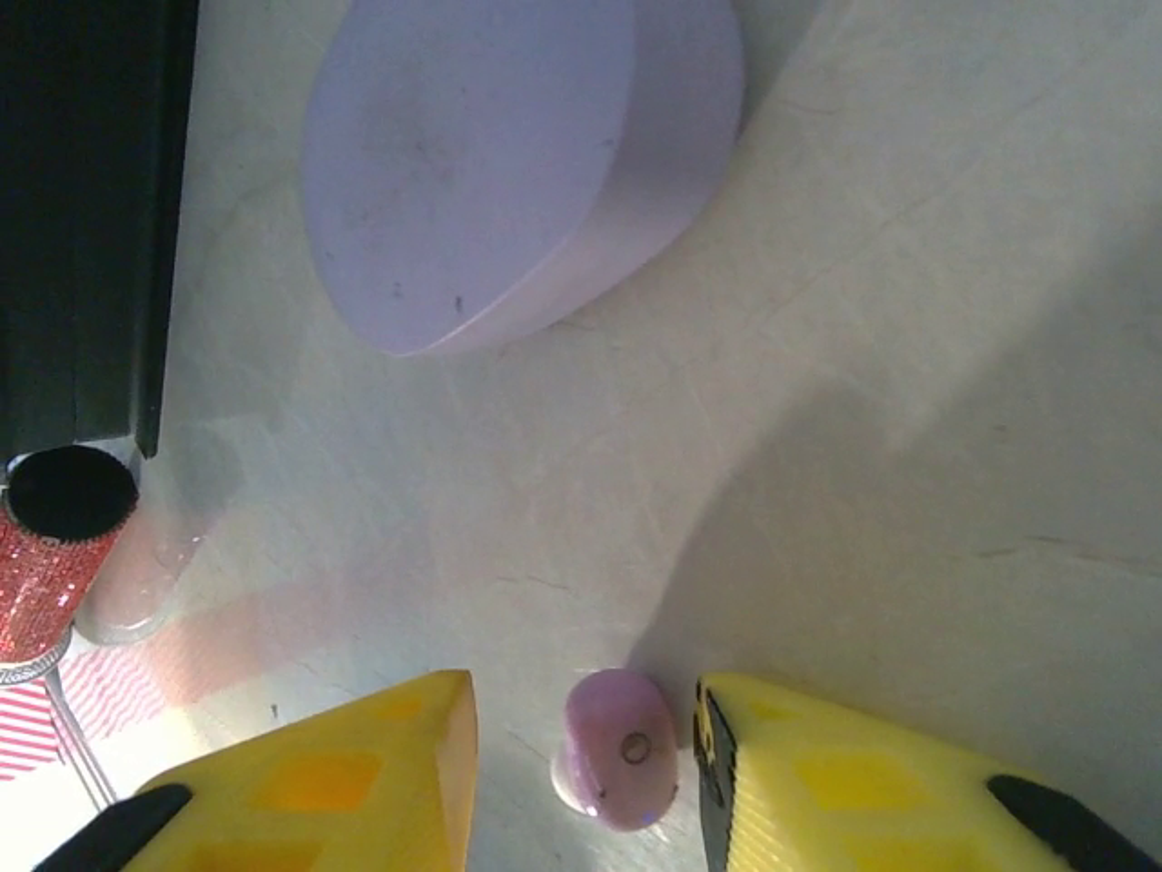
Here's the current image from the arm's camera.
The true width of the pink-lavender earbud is sixteen millimetres.
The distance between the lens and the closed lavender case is sixty-five millimetres.
